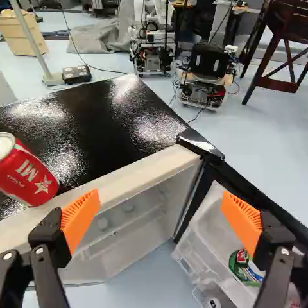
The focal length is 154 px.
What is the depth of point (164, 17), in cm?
183.0
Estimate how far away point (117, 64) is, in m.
2.418
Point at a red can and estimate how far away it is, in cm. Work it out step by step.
Location: (13, 169)
Edge pixels: (0, 190), (25, 147)
Apparent size = sqrt((25 - 0)^2 + (190 - 147)^2) = 50 px
True size: about 6.2 cm
Depth = focal length * true size / apparent size = 154 * 6.2 / 50 = 19.1 cm
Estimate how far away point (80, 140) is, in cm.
32.3
